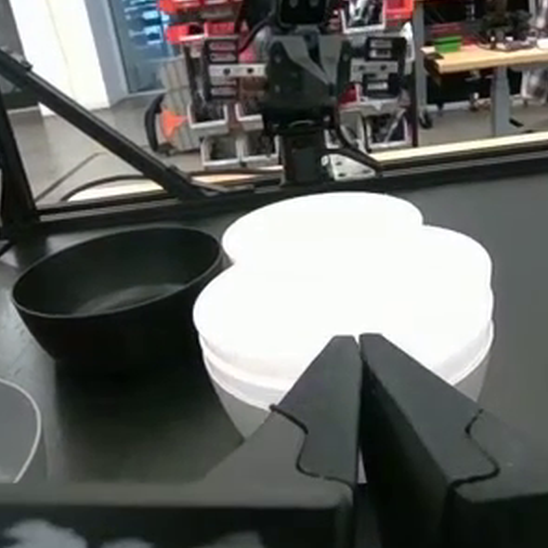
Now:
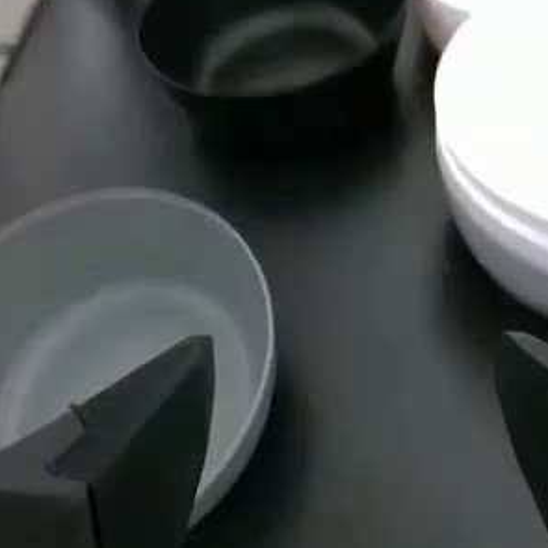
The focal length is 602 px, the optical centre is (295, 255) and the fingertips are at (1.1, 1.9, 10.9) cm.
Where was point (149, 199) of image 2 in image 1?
out of view
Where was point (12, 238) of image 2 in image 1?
out of view
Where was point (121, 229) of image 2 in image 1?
out of view
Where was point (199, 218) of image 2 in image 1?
[6, 389]
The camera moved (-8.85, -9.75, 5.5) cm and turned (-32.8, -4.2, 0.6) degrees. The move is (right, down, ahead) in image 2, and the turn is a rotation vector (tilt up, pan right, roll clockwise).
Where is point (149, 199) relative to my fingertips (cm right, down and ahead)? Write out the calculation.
Same point in image 1: out of view, so can't triangulate
Depth ≈ 27.0 cm
Right of the camera = (x - centre x) * depth / focal length = (149 - 295) * 27.0 / 602 = -6.5 cm
Down from the camera = (y - centre y) * depth / focal length = (199 - 255) * 27.0 / 602 = -2.5 cm
Offset = (right, down, depth) - fingertips = (-6.5, -2.5, 27.0) - (1.1, 1.9, 10.9) = (-7.6, -4.4, 16.1) cm
Between the fingers? no
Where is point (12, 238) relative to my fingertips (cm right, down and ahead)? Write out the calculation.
Same point in image 1: out of view, so can't triangulate
Depth ≈ 27.4 cm
Right of the camera = (x - centre x) * depth / focal length = (12 - 295) * 27.4 / 602 = -12.9 cm
Down from the camera = (y - centre y) * depth / focal length = (238 - 255) * 27.4 / 602 = -0.8 cm
Offset = (right, down, depth) - fingertips = (-12.9, -0.8, 27.4) - (1.1, 1.9, 10.9) = (-14.0, -2.7, 16.5) cm
Between the fingers? no
